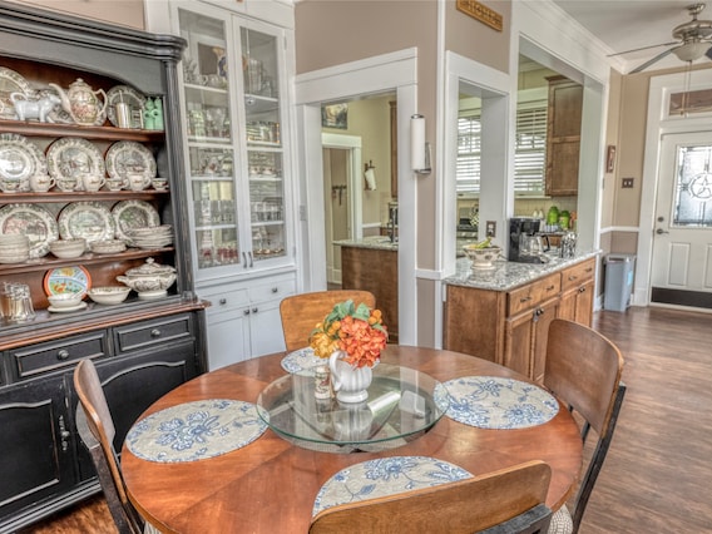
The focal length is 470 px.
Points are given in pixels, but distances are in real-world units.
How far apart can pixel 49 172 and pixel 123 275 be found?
2.04 ft

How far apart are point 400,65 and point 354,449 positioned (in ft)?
7.81

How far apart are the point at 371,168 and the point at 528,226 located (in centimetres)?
364

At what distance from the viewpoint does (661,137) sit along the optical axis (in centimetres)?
545

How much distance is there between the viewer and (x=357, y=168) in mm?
6547

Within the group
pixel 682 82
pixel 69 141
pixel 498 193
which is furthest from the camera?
pixel 682 82

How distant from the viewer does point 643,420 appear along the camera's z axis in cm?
292

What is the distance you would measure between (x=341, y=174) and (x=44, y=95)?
4702mm

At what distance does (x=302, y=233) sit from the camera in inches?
142

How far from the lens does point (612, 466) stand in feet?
7.97

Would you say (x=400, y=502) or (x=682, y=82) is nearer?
(x=400, y=502)

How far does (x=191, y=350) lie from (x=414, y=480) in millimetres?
1749

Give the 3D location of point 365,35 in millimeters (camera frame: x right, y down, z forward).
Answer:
(61, -1500, 3041)

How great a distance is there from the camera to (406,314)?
308cm

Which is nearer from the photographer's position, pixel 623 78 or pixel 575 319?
pixel 575 319

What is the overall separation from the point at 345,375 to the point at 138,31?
1937 millimetres

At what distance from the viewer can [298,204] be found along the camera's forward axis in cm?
356

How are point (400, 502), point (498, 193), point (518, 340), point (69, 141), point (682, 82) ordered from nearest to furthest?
1. point (400, 502)
2. point (69, 141)
3. point (518, 340)
4. point (498, 193)
5. point (682, 82)

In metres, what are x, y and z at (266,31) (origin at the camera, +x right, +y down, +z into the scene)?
(-0.62, -1.62, 3.24)

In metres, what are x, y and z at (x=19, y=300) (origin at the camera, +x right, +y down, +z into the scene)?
(-1.50, 0.15, 2.11)

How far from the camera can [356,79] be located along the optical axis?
3.12 metres

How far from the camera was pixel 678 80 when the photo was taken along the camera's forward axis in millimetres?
5225

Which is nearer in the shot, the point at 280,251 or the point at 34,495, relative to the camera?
the point at 34,495
